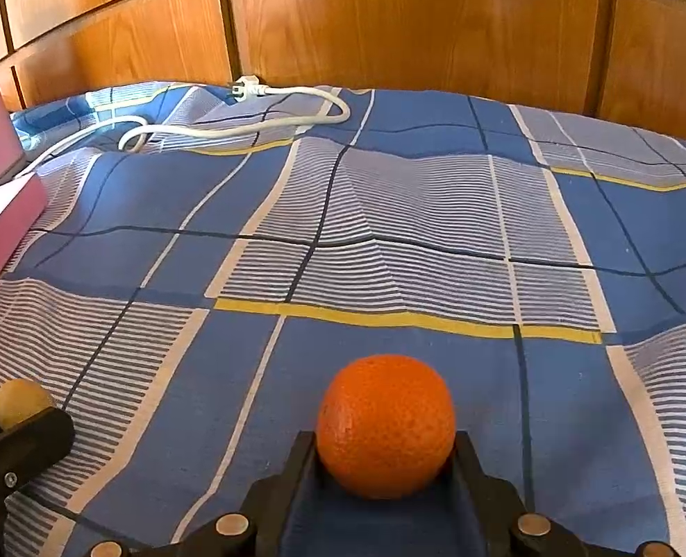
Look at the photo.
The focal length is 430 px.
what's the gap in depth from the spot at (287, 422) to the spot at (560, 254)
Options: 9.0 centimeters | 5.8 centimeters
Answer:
5.8 centimeters
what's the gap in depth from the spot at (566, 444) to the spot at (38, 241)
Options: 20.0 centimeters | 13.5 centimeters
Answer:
13.5 centimeters
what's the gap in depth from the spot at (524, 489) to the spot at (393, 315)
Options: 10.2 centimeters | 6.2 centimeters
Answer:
6.2 centimeters
